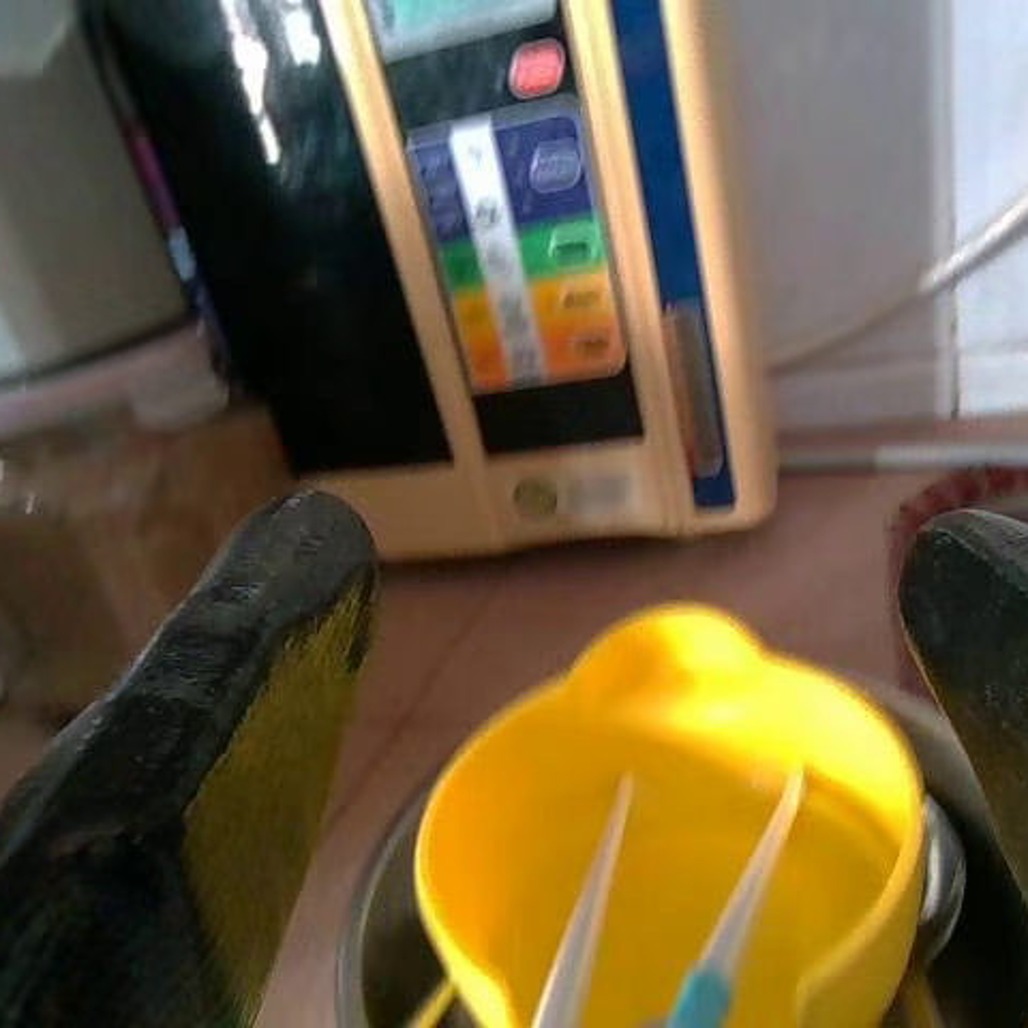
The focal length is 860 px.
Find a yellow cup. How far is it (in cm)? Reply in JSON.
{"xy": [679, 705], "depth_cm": 23.5}
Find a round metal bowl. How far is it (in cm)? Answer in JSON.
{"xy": [973, 969], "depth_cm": 17.7}
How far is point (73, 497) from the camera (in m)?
0.300
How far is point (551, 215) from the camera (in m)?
0.322
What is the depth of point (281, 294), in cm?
35.9
